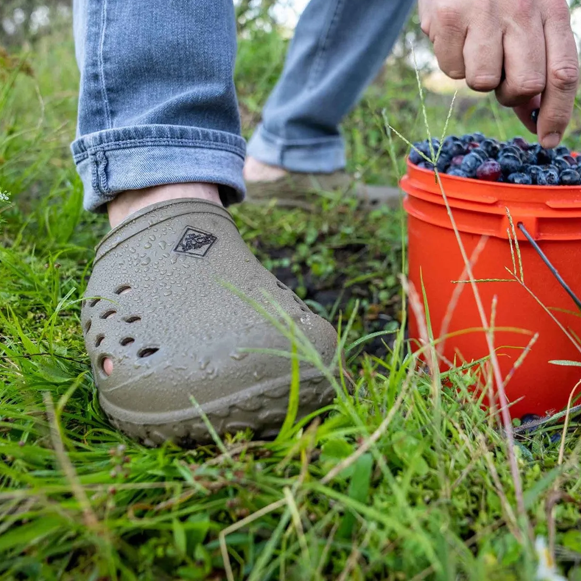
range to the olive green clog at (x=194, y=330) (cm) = 56.4
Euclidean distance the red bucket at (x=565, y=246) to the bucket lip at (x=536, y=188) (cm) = 5.5
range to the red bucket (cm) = 68.0
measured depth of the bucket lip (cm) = 66.1
